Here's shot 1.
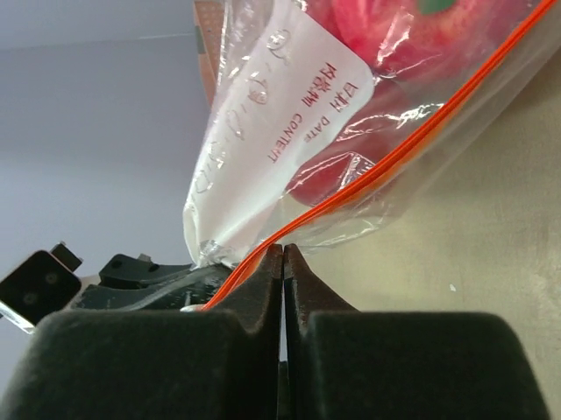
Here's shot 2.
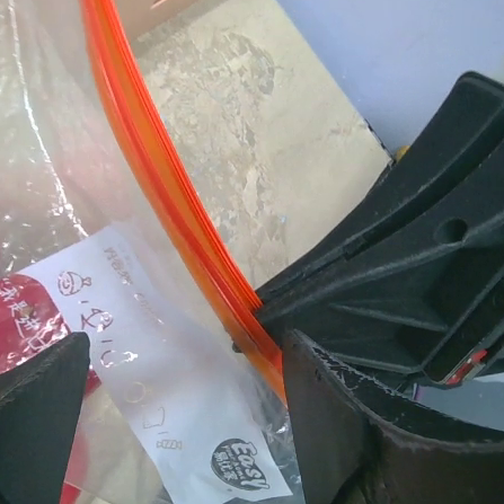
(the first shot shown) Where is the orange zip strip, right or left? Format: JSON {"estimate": "right"}
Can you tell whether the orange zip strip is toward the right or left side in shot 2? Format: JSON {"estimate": "left"}
